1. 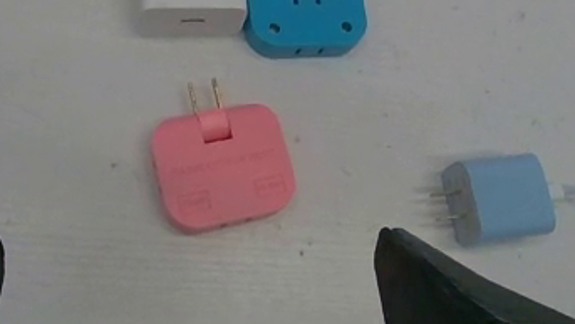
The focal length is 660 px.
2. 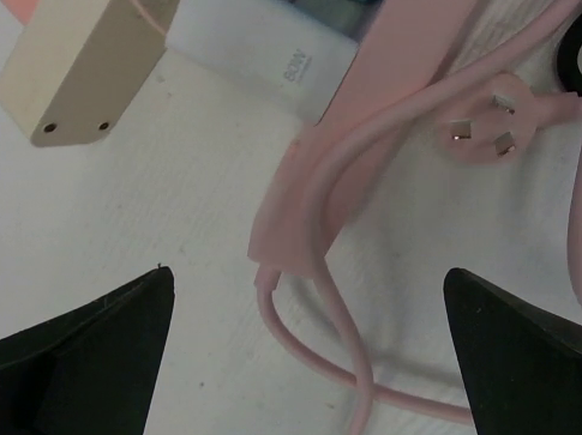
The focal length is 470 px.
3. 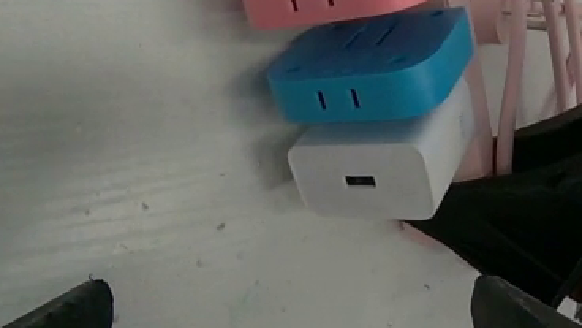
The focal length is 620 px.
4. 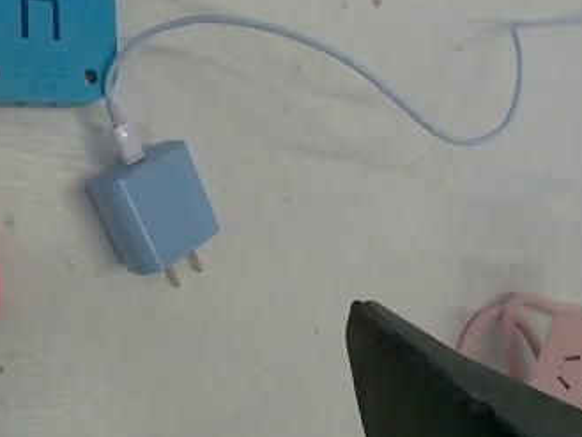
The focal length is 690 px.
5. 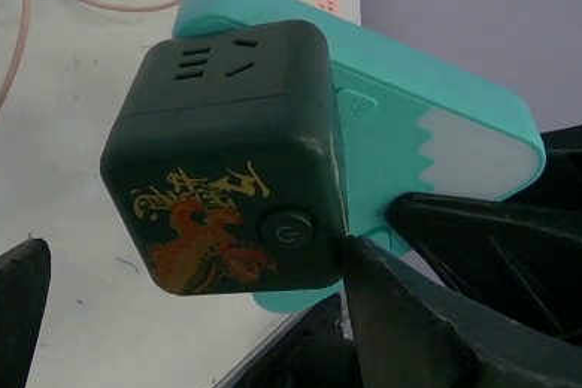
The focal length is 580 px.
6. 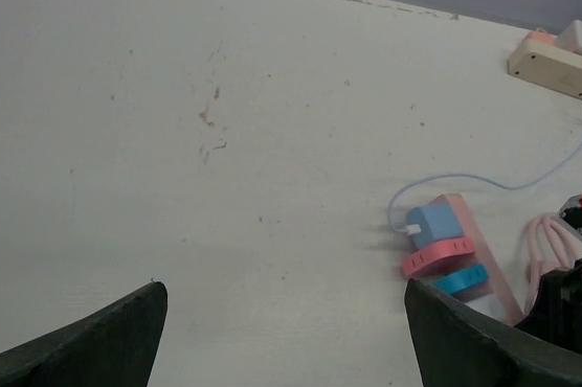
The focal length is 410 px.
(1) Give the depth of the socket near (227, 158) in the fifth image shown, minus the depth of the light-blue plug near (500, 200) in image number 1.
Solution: -19.1 cm.
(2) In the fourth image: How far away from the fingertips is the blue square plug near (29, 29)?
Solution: 15.6 cm.
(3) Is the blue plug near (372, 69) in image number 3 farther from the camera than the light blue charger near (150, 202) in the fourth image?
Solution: No.
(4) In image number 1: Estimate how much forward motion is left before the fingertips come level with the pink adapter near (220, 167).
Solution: 11.5 cm.
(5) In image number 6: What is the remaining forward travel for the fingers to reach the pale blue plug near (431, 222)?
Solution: 18.8 cm.
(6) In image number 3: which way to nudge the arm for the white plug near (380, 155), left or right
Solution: Right.
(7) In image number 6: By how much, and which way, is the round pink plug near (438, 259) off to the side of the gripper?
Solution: Right by 13.1 cm.
